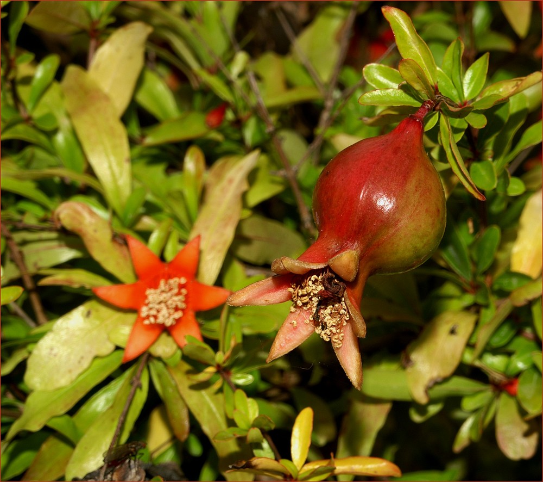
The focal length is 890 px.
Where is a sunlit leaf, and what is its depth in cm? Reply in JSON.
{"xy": [120, 63], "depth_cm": 28.9}
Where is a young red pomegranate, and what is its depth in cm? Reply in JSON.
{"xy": [357, 240], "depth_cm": 21.1}
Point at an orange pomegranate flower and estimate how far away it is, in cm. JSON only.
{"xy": [163, 296], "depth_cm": 26.0}
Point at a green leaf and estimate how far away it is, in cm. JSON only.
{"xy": [99, 135], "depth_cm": 28.1}
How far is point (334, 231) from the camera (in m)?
0.21
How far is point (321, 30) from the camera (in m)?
0.33
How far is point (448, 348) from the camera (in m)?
0.26
